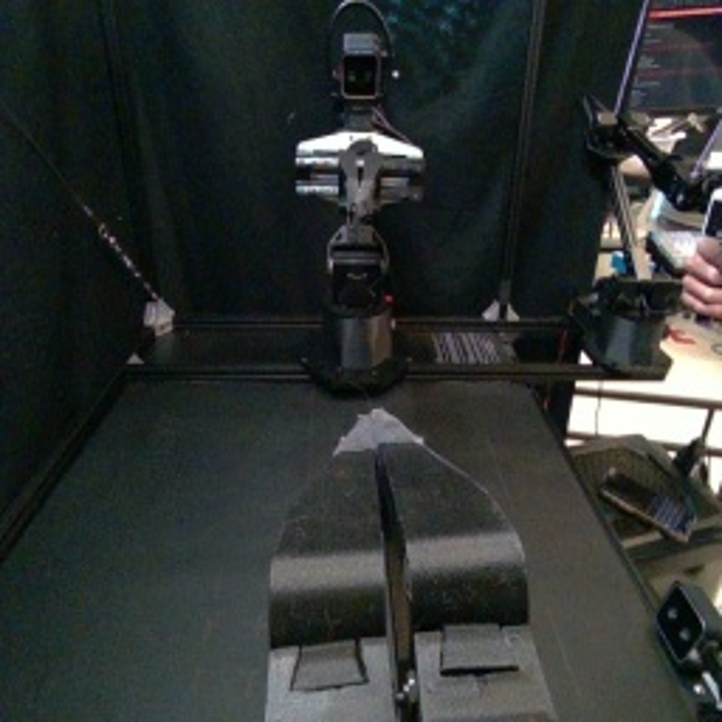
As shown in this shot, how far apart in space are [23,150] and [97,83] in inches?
9.36

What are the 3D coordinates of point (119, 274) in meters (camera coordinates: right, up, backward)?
(-0.452, 0.129, -0.825)

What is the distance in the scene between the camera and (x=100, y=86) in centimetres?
77.5

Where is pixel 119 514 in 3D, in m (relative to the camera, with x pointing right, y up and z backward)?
(-0.299, -0.138, -0.544)

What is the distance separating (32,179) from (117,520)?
0.38 meters

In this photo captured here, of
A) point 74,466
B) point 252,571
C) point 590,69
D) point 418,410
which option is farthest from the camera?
point 590,69

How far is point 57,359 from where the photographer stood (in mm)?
648

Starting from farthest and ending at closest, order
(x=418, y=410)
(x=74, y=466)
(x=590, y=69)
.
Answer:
(x=590, y=69) > (x=418, y=410) > (x=74, y=466)

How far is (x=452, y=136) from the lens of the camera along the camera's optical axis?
0.89m

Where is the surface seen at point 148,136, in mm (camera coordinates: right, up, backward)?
(-429, 348, -885)

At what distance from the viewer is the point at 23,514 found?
0.54 m

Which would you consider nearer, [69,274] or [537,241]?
[69,274]

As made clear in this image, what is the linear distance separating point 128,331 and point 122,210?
176 mm

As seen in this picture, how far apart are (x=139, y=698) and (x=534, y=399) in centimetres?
64.0

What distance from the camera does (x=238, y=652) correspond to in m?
0.42

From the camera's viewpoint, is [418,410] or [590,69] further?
[590,69]

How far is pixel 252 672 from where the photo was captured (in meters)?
0.41

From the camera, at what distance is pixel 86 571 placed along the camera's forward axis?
48.5 centimetres

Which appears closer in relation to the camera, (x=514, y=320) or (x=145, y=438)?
(x=145, y=438)

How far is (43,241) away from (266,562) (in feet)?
1.55

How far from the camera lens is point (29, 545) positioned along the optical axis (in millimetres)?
508

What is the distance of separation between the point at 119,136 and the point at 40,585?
64.0 centimetres

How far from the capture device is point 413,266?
0.97 meters
